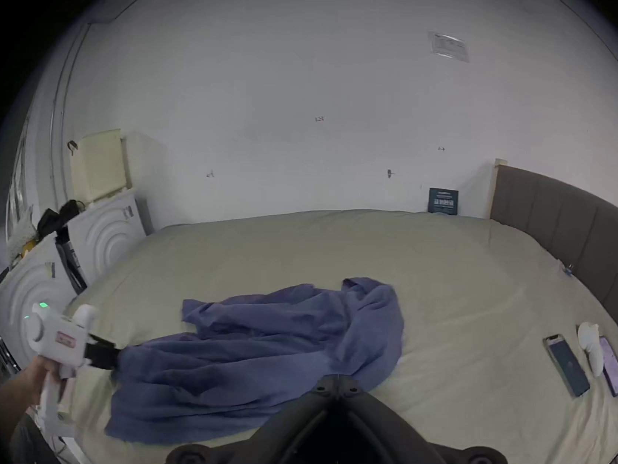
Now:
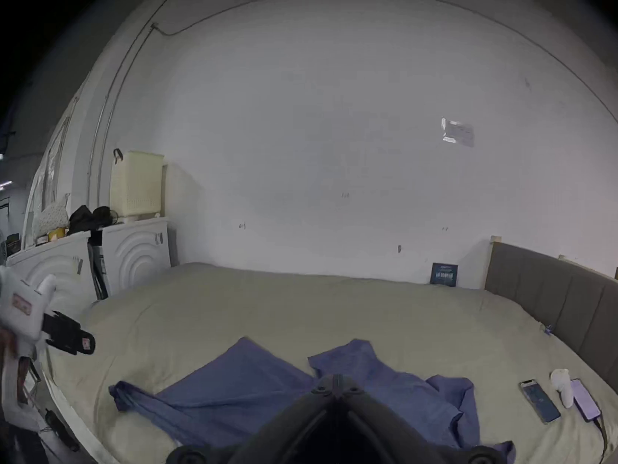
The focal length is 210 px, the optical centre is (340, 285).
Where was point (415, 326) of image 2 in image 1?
[412, 261]
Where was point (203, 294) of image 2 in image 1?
[170, 257]
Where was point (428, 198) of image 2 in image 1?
[418, 116]
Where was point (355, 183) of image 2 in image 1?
[330, 105]
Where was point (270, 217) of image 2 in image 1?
[238, 158]
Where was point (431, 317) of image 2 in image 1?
[431, 249]
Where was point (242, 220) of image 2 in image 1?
[209, 168]
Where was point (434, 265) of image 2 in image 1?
[431, 190]
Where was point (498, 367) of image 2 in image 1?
[519, 315]
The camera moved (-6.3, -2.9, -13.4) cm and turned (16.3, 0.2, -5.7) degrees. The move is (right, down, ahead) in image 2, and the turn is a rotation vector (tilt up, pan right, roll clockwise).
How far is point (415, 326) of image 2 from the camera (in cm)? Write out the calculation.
Match in image 1: (412, 261)
Lens distortion: small
Corrected for the turn = (412, 261) rotated by (-16.3, -0.2, 5.7) degrees = (411, 328)
Parallax in x = 411 - 415 = -4 px, too small to triangulate
Depth: about 65.4 cm
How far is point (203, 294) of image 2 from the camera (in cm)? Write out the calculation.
Match in image 1: (170, 257)
Lens distortion: too large to triangulate
Depth: about 76.2 cm
